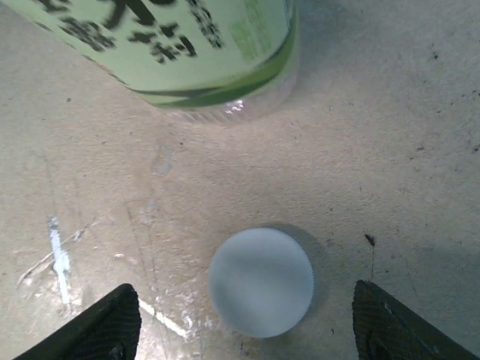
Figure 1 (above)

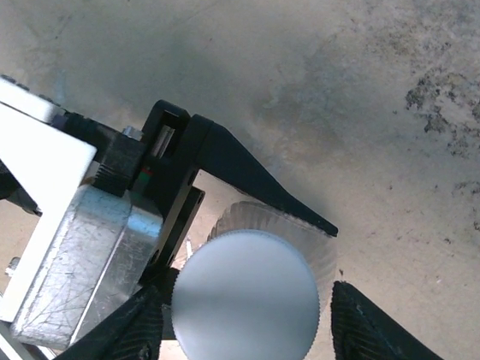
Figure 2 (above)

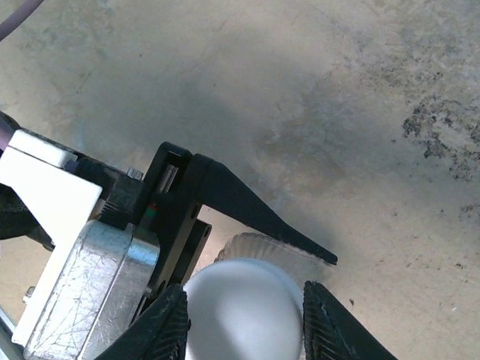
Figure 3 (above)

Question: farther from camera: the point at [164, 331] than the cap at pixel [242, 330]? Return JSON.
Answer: {"result": false}

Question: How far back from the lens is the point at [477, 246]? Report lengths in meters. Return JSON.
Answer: {"result_m": 0.264}

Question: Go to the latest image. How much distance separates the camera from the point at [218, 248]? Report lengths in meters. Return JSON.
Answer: {"result_m": 0.305}

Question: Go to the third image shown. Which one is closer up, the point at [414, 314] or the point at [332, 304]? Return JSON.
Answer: {"result": "point at [332, 304]"}

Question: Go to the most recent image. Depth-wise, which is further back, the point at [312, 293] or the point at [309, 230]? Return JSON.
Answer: {"result": "point at [309, 230]"}

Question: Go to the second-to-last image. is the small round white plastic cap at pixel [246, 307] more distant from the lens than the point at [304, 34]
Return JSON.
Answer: {"result": false}

